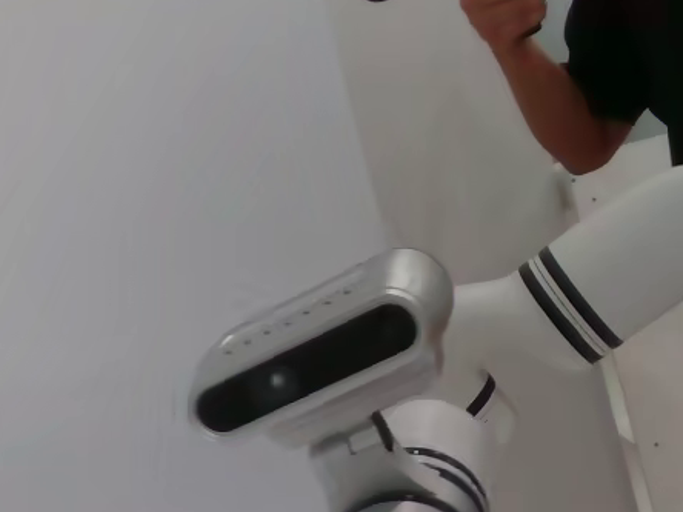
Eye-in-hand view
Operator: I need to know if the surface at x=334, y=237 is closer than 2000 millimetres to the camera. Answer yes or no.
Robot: Yes.
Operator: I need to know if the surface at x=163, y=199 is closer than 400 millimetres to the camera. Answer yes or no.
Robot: No.
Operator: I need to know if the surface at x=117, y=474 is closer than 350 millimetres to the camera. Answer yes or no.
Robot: No.
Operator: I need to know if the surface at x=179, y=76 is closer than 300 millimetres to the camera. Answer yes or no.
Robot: No.
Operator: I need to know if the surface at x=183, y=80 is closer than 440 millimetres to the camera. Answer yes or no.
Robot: No.
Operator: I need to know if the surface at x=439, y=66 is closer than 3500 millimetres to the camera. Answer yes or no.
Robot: Yes.
